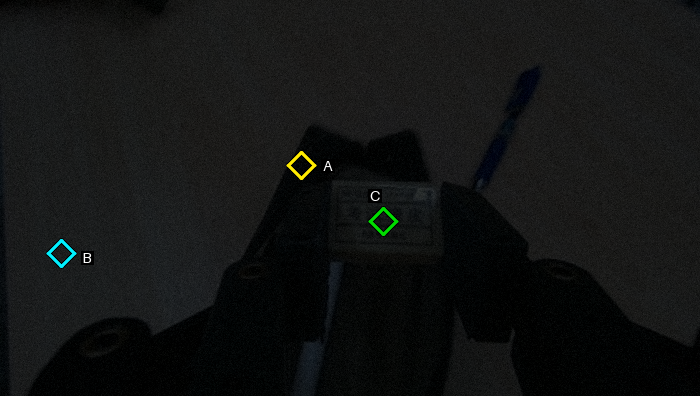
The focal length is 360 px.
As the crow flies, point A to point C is 85 mm.
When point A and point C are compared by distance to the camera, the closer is point C.
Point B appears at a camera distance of 224 mm.
